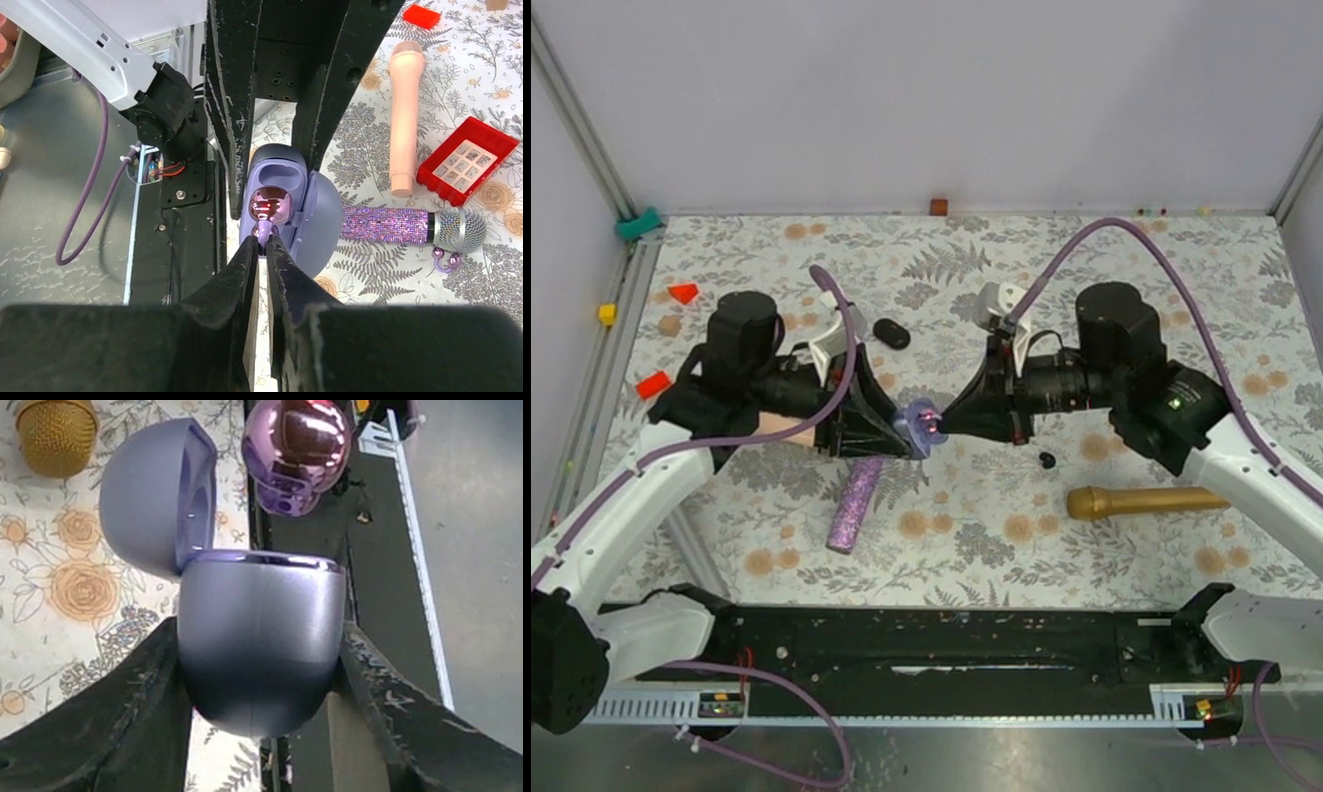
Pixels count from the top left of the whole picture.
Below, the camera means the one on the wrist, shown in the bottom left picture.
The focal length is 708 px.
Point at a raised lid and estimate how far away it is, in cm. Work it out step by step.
Position in the image: (148, 494)
Edge pixels: (155, 574), (160, 421)
Span in the image = √((160 − 155)² + (574 − 421)²) = 153 px
Real span ≈ 2.6 cm
Depth = focal length × real span / span in the image = 708 × 2.6 / 153 = 12.0 cm
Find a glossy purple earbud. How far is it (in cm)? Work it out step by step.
Position in the image: (295, 449)
Edge pixels: (248, 468), (348, 421)
Span in the image = √((348 − 248)² + (468 − 421)²) = 110 px
Real span ≈ 1.9 cm
Depth = focal length × real span / span in the image = 708 × 1.9 / 110 = 12.2 cm
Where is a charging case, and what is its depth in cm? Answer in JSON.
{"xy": [259, 638], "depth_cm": 10.6}
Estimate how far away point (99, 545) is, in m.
0.435
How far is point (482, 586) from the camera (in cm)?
55.1
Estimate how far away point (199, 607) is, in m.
0.107
